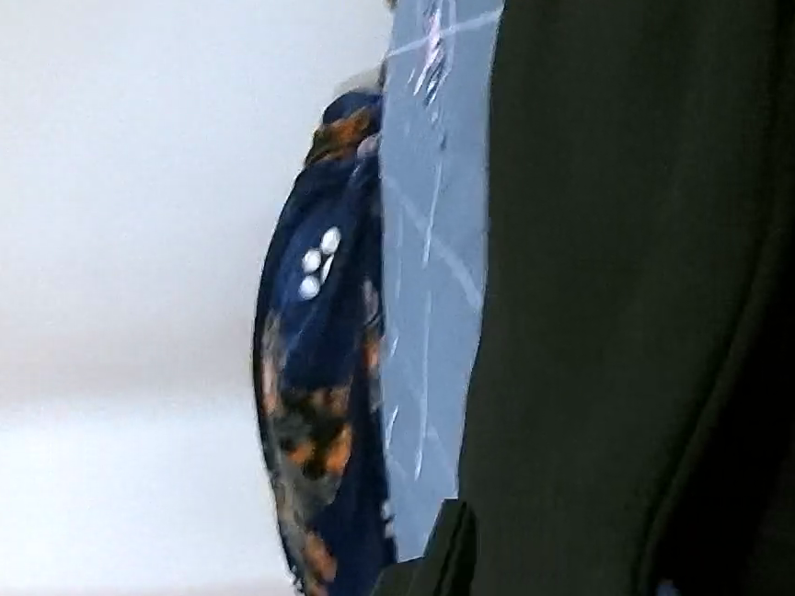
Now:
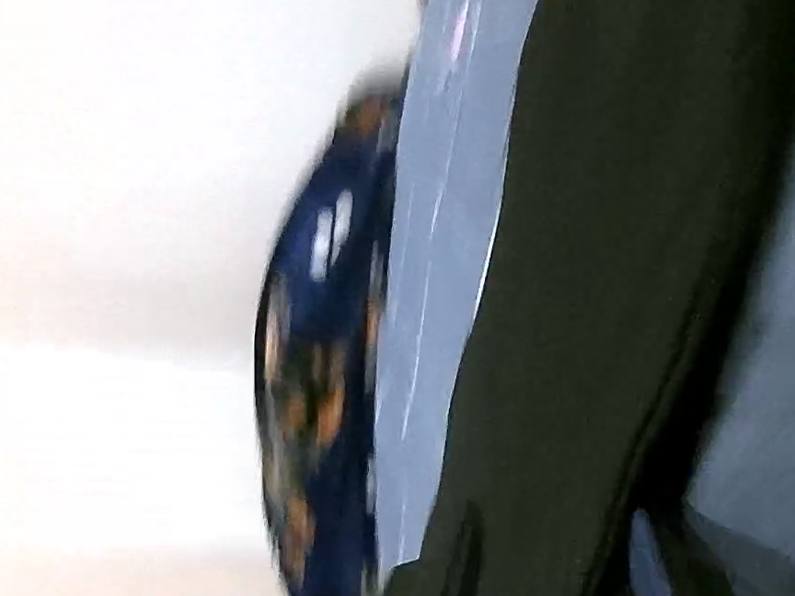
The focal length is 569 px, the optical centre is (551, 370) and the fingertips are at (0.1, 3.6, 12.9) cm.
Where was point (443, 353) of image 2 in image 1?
[449, 387]
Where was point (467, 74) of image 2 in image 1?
[446, 69]
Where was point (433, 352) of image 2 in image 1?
[439, 386]
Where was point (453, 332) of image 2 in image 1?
[457, 362]
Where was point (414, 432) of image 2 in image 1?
[429, 472]
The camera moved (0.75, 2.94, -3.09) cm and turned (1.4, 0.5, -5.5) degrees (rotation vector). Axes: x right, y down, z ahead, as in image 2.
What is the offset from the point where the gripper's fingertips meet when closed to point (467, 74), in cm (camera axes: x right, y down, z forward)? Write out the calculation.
In image 1: (446, 69)
Lens distortion: too large to triangulate
Depth by eye ≈ 27.9 cm
Right of the camera ≈ -4.6 cm
Down from the camera ≈ -16.2 cm
Offset = (right, down, depth) - fingertips = (-4.6, -16.2, 27.9) - (0.1, 3.6, 12.9) = (-4.7, -19.8, 15.0) cm
Would the fingertips close on that exact spot? no
